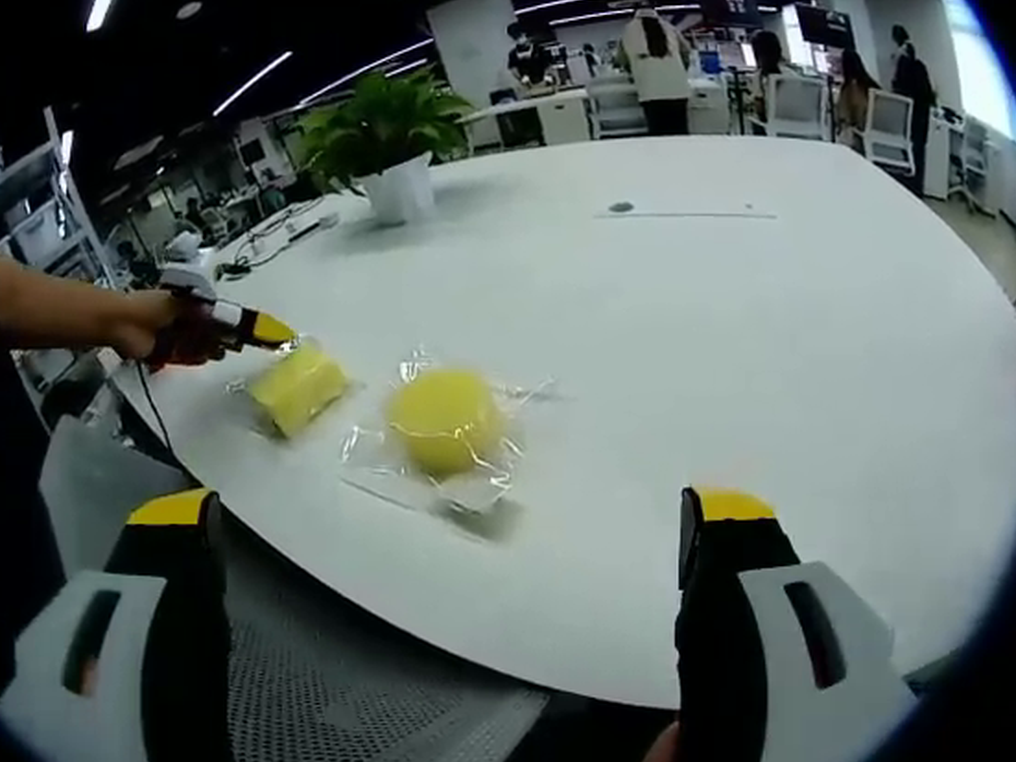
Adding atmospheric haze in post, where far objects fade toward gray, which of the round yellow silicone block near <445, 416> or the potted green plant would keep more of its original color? The round yellow silicone block.
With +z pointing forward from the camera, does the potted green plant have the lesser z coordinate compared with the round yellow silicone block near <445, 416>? No.
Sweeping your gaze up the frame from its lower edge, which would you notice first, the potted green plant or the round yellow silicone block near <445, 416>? The round yellow silicone block.
